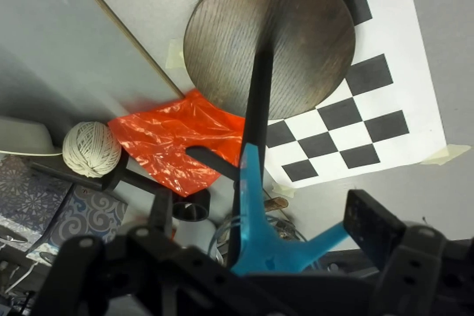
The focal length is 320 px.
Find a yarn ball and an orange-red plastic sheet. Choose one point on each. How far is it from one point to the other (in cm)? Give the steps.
Yarn ball: at (90, 144), depth ≈ 42.7 cm
Orange-red plastic sheet: at (155, 133), depth ≈ 41.6 cm
Difference in the image plane ≈ 8.8 cm
Depth difference = 42.7 − 41.6 = 1.1 cm
Straight-line distance = √(difference in the image plane² + depth difference²) = √(8.8² + 1.1²) = 8.9 cm
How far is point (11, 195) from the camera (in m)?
0.489
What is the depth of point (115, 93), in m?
0.420
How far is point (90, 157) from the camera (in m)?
0.430
